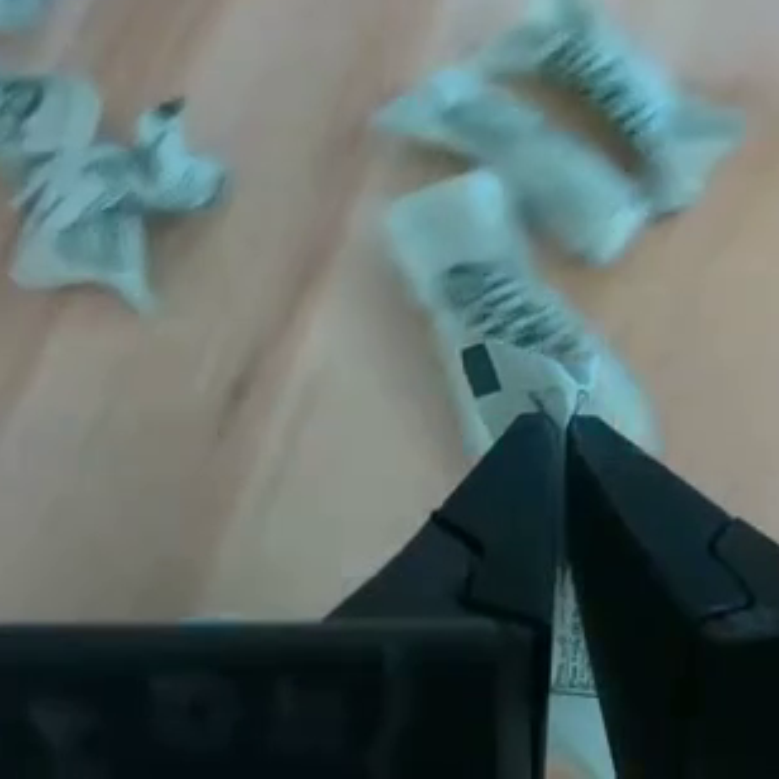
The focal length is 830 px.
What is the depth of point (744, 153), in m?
0.179
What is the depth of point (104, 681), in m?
0.036
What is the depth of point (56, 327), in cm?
15.1
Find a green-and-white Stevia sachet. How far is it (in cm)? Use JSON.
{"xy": [567, 46], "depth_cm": 17.6}
